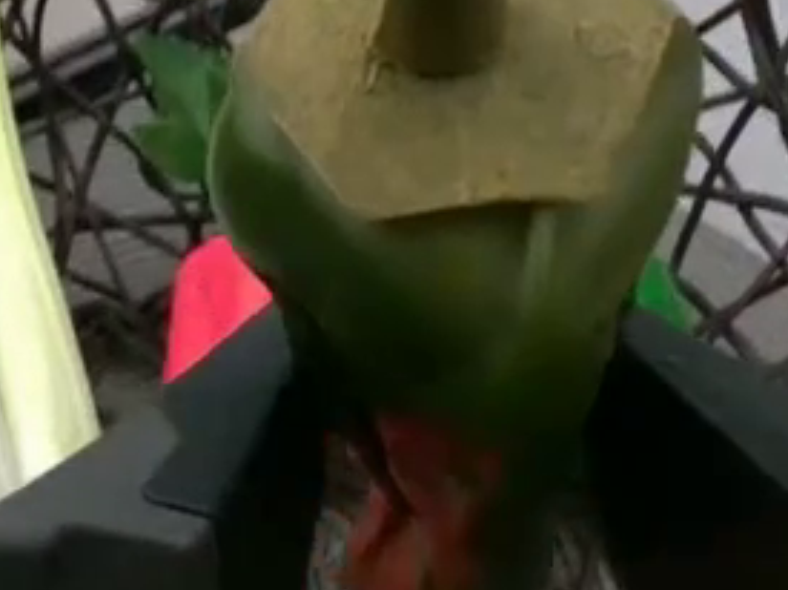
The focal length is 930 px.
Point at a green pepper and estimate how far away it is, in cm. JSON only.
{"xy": [457, 118], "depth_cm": 7.0}
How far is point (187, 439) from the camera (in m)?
0.07
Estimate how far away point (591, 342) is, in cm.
7.6
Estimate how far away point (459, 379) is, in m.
0.07
